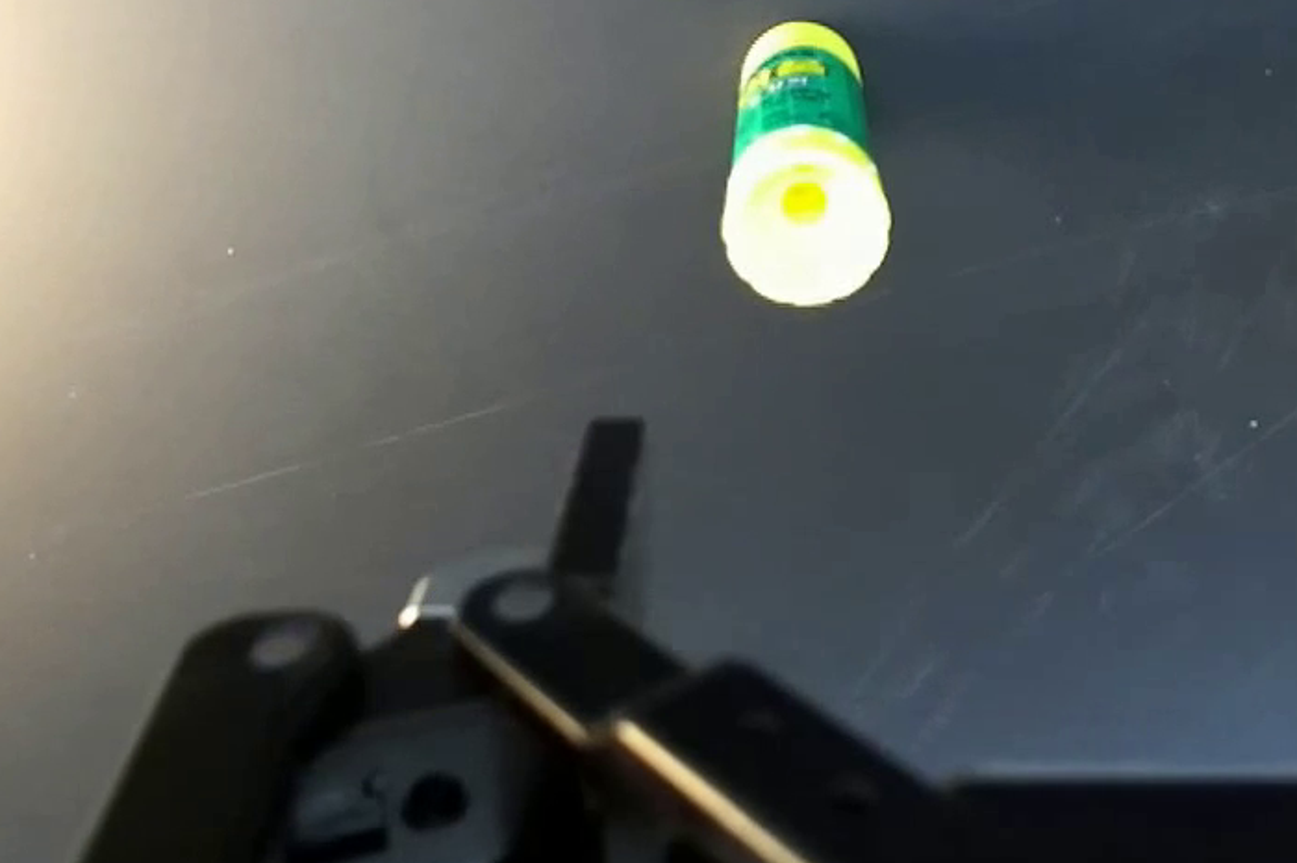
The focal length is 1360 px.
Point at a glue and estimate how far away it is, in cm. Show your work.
Position in the image: (806, 219)
Edges: (732, 164), (875, 164)
Span in pixels = 875 - 732 = 143 px
Actual span ~ 2.9 cm
Distance = focal length * actual span / span in pixels = 1360 * 2.9 / 143 = 27.6 cm
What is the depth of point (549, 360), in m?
0.39
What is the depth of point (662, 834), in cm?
9.3
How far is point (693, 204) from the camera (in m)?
0.37
